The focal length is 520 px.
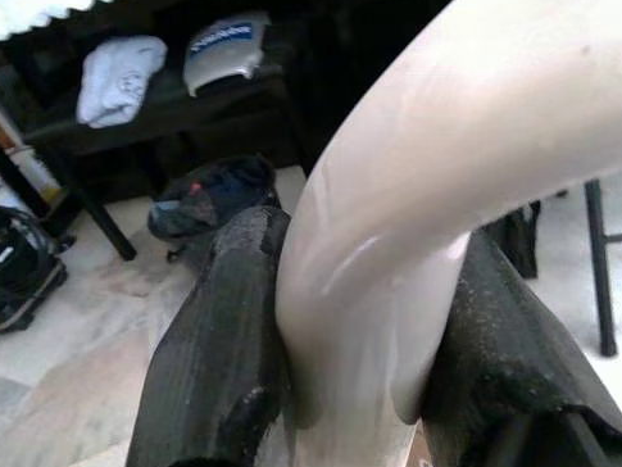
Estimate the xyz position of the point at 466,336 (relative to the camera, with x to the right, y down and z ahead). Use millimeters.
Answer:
(18, 12, 62)

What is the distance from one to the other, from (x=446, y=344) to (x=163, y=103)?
1023mm

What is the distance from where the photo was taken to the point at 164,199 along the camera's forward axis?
1039 mm

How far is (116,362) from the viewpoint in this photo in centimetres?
110.2

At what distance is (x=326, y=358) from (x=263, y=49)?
0.982 m

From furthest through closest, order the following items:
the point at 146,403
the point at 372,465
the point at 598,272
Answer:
the point at 598,272
the point at 372,465
the point at 146,403

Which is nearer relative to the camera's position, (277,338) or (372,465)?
(277,338)

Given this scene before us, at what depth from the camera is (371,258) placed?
6.1cm

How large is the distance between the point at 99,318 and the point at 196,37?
69.5 cm

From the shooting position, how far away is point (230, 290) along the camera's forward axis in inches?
2.53

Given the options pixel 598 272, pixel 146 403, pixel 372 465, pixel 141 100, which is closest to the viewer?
pixel 146 403

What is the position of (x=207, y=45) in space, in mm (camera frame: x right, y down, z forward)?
(-203, -367, 1002)

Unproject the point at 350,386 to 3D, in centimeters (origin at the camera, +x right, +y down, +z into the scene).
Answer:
(0.5, 2.0, 6.7)

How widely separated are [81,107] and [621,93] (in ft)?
3.645

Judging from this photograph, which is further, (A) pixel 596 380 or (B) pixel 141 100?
(B) pixel 141 100

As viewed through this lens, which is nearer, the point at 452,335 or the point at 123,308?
the point at 452,335

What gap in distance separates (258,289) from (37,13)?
118.3cm

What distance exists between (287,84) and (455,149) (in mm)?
945

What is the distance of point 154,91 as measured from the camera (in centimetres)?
103.1

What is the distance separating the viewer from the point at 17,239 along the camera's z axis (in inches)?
49.68

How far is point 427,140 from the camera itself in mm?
67

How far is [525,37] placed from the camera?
62mm

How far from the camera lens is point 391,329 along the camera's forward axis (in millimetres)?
60
